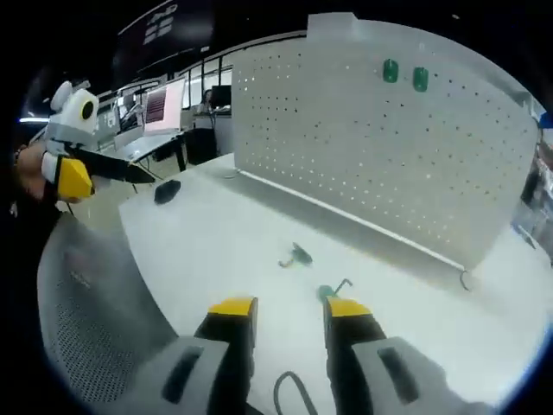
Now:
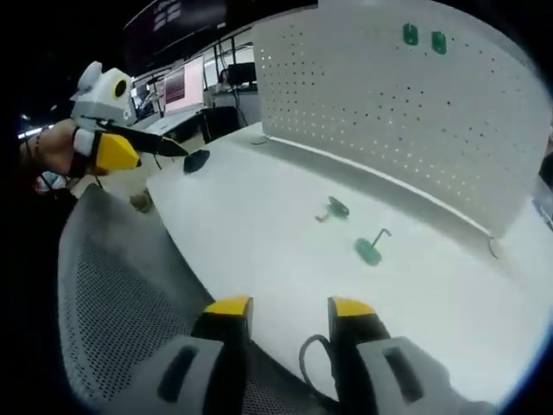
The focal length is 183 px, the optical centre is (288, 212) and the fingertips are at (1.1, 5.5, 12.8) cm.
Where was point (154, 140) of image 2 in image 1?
[122, 166]
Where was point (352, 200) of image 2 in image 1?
[316, 245]
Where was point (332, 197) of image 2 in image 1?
[296, 244]
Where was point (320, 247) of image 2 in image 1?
[282, 295]
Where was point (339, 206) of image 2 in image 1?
[302, 253]
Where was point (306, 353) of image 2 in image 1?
[279, 389]
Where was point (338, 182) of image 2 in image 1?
[303, 225]
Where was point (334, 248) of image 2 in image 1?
[296, 295]
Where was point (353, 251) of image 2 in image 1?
[316, 298]
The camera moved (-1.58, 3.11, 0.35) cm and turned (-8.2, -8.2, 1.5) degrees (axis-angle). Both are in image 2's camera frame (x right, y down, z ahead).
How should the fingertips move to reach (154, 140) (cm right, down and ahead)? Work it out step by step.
In image 1: (122, 166)
Lens distortion: too large to triangulate
Depth by eye ≈ 18.3 cm
Right of the camera ≈ -18.1 cm
Down from the camera ≈ -9.7 cm
From the fingertips = (right, down, depth) - fingertips = (-18.1, -9.7, 18.3) - (1.1, 5.5, 12.8) = (-19.2, -15.2, 5.5) cm
Between the fingers? no
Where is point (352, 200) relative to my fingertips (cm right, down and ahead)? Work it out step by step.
In image 1: (316, 245)
Lens distortion: small
Without the rotation = (316, 245) rotated by (8.2, 8.2, -1.5) degrees = (344, 218)
Parallax in y = 218 - 200 = 18 px
Pixels from centre = 218 - 212 = 6 px
Depth = (focal length * move down - pixels from centre * move ahead) / parallax = (183 * 3.11 - 6 * 0.35) / 18 = (569.13 - 2.1) / 18 = 567.03 / 18 = 31.5 cm
Right of the camera ≈ 11.5 cm
Down from the camera ≈ -2.2 cm
From the fingertips = (right, down, depth) - fingertips = (11.5, -2.2, 31.5) - (1.1, 5.5, 12.8) = (10.4, -7.7, 18.7) cm
Between the fingers? no
